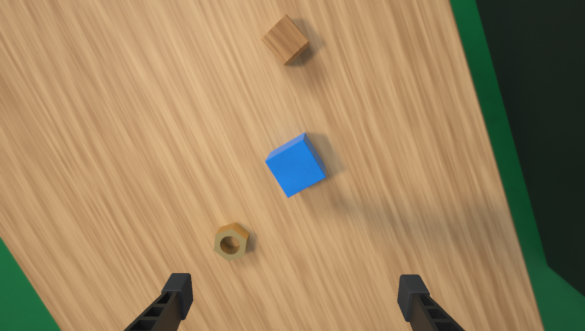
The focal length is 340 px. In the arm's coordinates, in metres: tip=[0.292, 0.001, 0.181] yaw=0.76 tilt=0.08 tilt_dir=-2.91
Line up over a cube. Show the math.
Cube: pixel (296, 165)
Going straight down, the gripper lands at: (306, 185)
Gap right in the image ≈ -0.008 m
Gap up in the image ≈ 0.032 m
Image right, in the arm's axes = (cos(yaw), sin(yaw)) = (cos(0.76), sin(0.76)) = (0.725, 0.689)
Image up, in the arm's axes = (-sin(yaw), cos(yaw)) = (-0.689, 0.725)
Move = gap right * image right + gap up * image up = -0.008 * (0.725, 0.689) + 0.032 * (-0.689, 0.725) = (-0.028, 0.018) m
Target = tip + move = (0.292, 0.001) + (-0.028, 0.018) = (0.264, 0.019) m
Distance to move = sqrt((-0.028)^2 + 0.018^2) = 0.033 m
Lined up before moving (within 0.02 m)? 0.033 >= 0.02, so no
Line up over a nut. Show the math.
Nut: pixel (228, 249)
Going straight down, the gripper lands at: (306, 185)
Gap right in the image ≈ -0.080 m
Gap up in the image ≈ -0.069 m
Image right, in the arm's axes = (cos(yaw), sin(yaw)) = (cos(0.76), sin(0.76)) = (0.725, 0.689)
Image up, in the arm's axes = (-sin(yaw), cos(yaw)) = (-0.689, 0.725)
Move = gap right * image right + gap up * image up = -0.080 * (0.725, 0.689) + (-0.069) * (-0.689, 0.725) = (-0.010, -0.105) m
Target = tip + move = (0.292, 0.001) + (-0.010, -0.105) = (0.282, -0.104) m
Distance to move = sqrt((-0.010)^2 + (-0.105)^2) = 0.105 m
Lined up before moving (within 0.02 m)? 0.105 >= 0.02, so no
